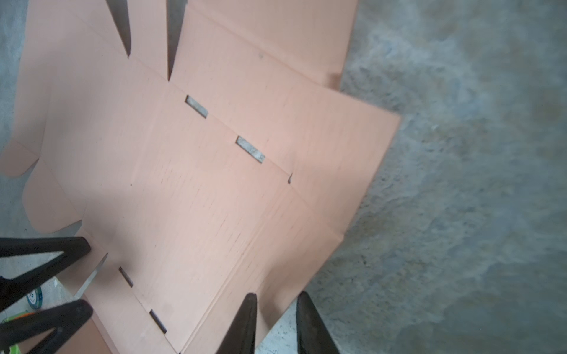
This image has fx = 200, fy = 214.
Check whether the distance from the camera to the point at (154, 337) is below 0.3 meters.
Yes
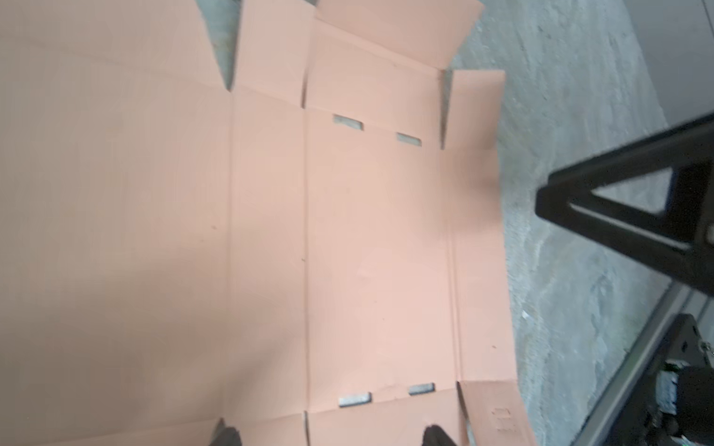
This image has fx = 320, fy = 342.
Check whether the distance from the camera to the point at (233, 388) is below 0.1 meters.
No
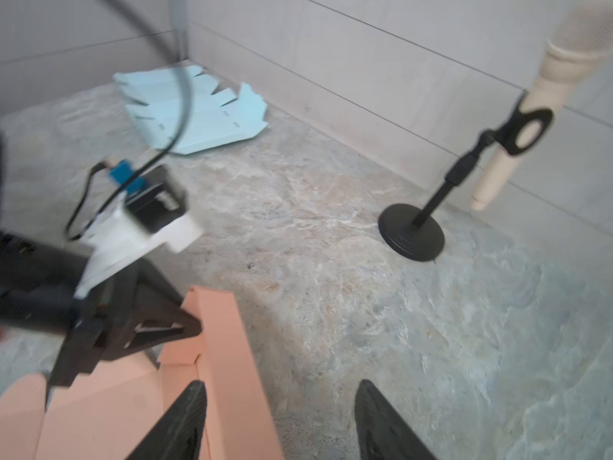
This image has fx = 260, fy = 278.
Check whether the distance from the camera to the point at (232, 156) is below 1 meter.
Yes
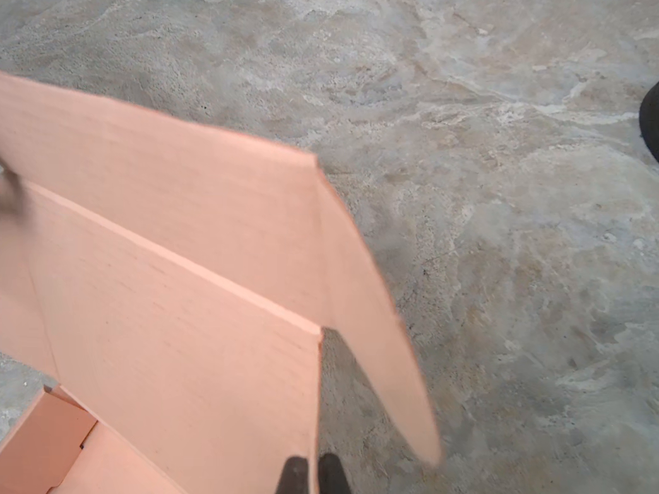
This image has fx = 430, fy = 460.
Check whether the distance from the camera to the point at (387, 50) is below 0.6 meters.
Yes
